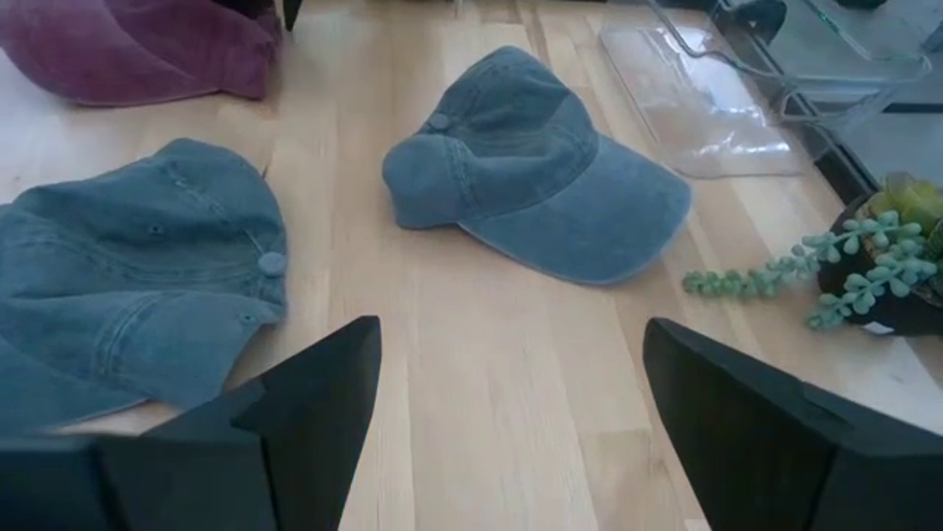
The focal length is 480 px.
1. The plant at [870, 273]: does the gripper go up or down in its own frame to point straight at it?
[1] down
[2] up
[1] down
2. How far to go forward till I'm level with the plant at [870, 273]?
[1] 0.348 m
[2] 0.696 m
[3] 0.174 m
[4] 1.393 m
[3] 0.174 m
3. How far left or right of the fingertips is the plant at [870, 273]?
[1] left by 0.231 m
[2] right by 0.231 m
[2] right by 0.231 m
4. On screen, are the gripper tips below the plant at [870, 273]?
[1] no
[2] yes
[2] yes
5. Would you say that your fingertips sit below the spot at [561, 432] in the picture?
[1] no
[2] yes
[1] no
